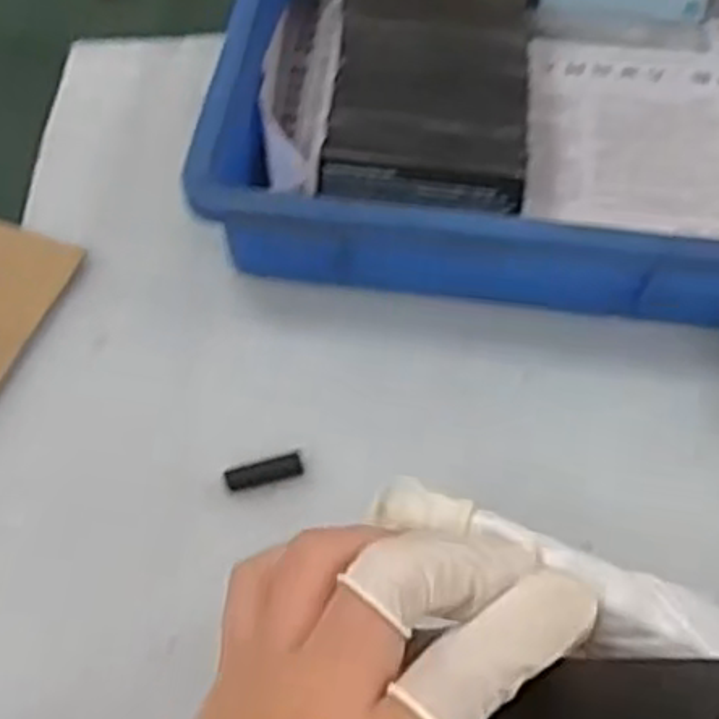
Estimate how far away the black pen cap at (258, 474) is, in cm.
38.4
